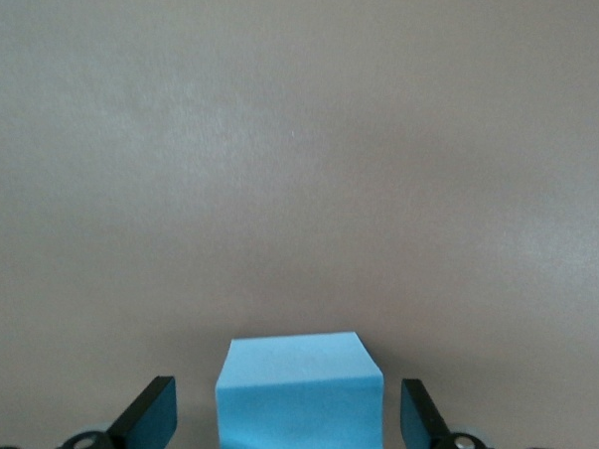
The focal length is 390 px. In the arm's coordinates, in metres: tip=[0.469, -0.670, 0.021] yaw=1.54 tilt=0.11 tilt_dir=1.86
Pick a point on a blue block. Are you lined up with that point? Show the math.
Blue block: at (296, 405)
Where the gripper would land: (289, 386)
Gap right in the image ≈ 0.001 m
Gap up in the image ≈ 0.005 m, ignoring height (the point only appears below the landing spot because of the viewpoint)
Image right, in the arm's axes = (cos(yaw), sin(yaw)) = (cos(1.54), sin(1.54)) = (0.031, 1.000)
Image up, in the arm's axes = (-sin(yaw), cos(yaw)) = (-1.000, 0.031)
Move = gap right × image right + gap up × image up = 0.001 × (0.031, 1.000) + 0.005 × (-1.000, 0.031) = (-0.005, 0.001) m
New position = tip + move = (0.469, -0.670) + (-0.005, 0.001) = (0.464, -0.669) m
Distance to move = √((-0.005)² + 0.001²) = 0.005 m
Lined up (within 0.02 m)? 0.005 < 0.02, so yes
